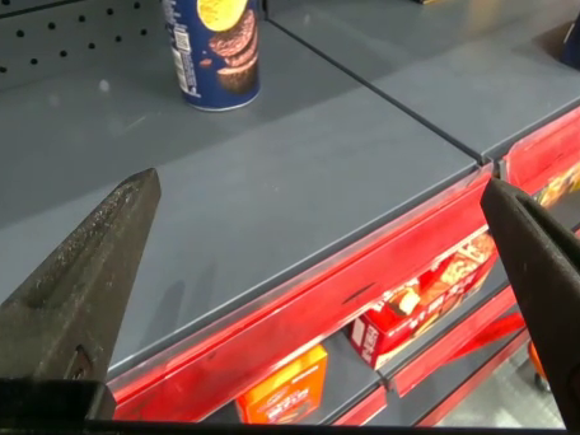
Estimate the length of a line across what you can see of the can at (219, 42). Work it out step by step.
Real size ≈ 5.6 cm
Opposite edges: (171, 44), (257, 42)
Size in pixels = √((257 − 171)² + (44 − 42)²) = 86 px
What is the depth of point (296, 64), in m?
0.333
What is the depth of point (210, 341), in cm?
19.6
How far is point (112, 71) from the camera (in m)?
0.328
